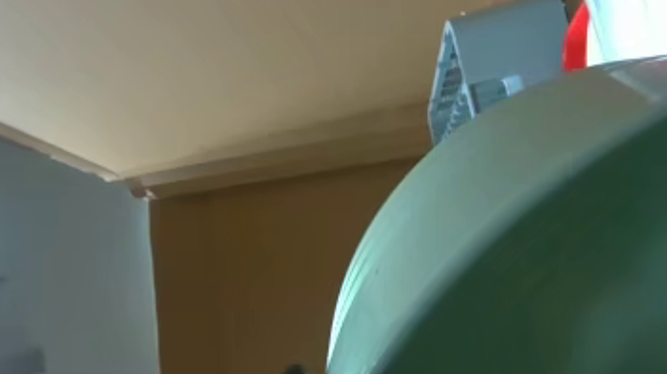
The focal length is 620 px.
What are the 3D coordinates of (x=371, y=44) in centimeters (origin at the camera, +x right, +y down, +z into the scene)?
(5.4, -20.3, 87.0)

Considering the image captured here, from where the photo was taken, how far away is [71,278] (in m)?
2.641

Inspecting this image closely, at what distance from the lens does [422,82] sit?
1022 millimetres

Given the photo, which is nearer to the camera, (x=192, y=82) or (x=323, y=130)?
(x=192, y=82)

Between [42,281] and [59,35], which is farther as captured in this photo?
[42,281]

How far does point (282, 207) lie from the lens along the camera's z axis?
4.126 ft

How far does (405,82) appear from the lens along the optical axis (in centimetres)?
101.1

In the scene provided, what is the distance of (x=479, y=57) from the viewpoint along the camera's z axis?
558mm

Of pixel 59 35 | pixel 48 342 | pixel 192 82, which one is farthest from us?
pixel 48 342

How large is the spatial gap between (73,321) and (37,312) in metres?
0.167

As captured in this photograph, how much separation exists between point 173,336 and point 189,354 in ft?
0.155

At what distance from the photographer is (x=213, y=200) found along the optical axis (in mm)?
1288

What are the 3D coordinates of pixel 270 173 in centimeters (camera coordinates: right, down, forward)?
(-12.7, -2.8, 125.1)

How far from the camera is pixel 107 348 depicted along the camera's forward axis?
101.48 inches

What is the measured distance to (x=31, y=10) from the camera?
2.199 feet

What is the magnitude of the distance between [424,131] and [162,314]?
637 mm

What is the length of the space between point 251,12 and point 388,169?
56.7 cm

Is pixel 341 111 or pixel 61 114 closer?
pixel 61 114

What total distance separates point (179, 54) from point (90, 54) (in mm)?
113

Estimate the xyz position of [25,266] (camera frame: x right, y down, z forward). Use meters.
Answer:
(-1.336, 0.345, 2.654)

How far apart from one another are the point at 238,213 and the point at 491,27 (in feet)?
2.674

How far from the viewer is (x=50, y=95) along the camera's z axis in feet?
2.862

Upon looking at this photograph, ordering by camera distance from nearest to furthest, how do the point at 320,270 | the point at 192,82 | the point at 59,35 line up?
1. the point at 59,35
2. the point at 192,82
3. the point at 320,270
